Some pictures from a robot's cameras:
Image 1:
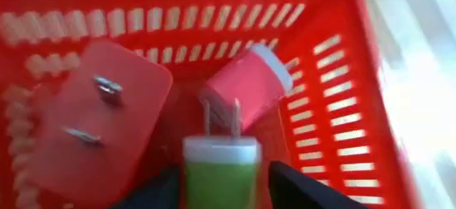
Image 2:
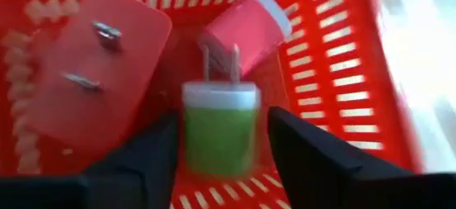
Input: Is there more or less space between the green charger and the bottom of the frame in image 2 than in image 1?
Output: more
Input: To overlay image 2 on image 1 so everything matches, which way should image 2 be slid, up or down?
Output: down
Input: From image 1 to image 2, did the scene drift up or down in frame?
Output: up
